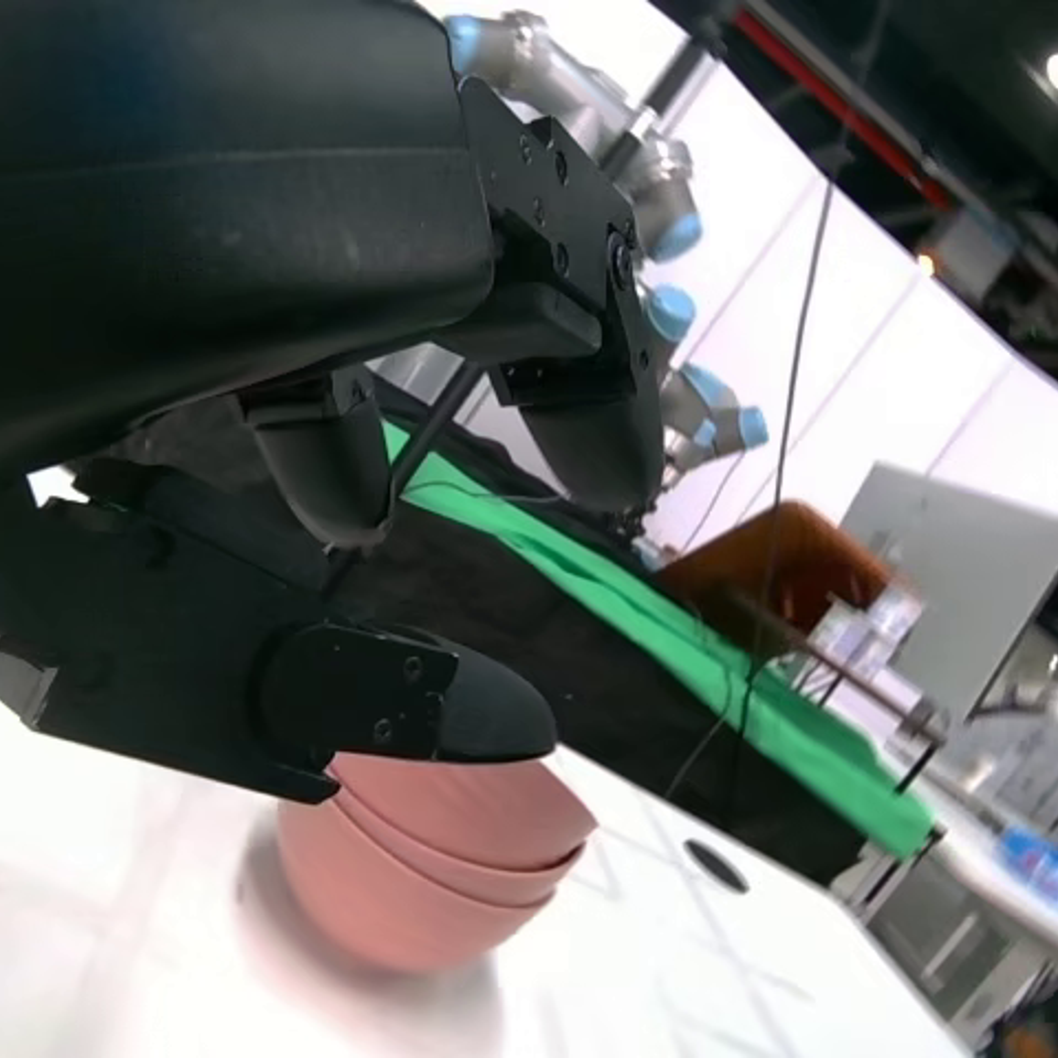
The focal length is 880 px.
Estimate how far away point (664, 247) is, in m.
1.758
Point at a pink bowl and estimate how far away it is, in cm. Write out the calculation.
Position in the image: (382, 913)
Opposite edges: (281, 853), (494, 944)
Apparent size = √((494 − 281)² + (944 − 853)²) = 232 px
Real size ≈ 8.6 cm
Distance = focal length × real size ÷ apparent size = 880 × 8.6 ÷ 232 = 32.6 cm
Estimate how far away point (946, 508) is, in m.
1.531
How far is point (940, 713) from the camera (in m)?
1.377
